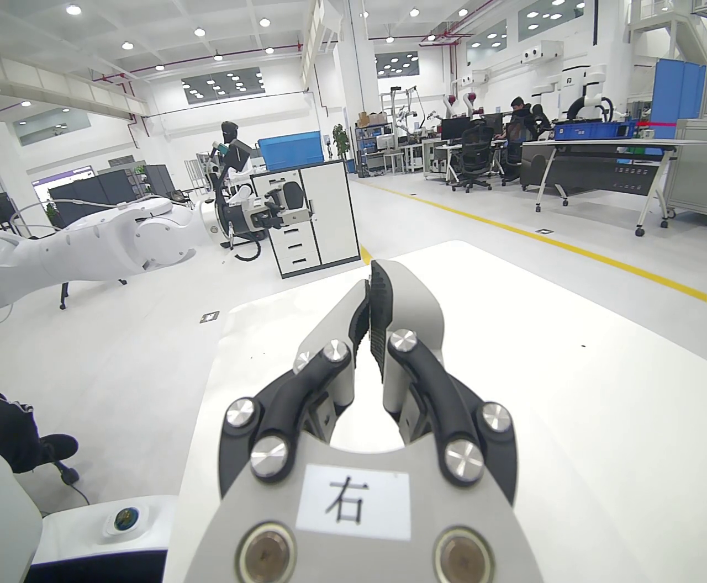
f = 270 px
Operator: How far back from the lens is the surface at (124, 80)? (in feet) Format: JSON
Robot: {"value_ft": 16.0}
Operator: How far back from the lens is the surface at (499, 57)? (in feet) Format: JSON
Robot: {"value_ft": 17.2}
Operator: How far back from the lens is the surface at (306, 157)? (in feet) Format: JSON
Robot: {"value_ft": 7.0}
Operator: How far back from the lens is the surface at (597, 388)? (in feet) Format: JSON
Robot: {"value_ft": 0.9}
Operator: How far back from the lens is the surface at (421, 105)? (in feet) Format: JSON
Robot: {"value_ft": 19.0}
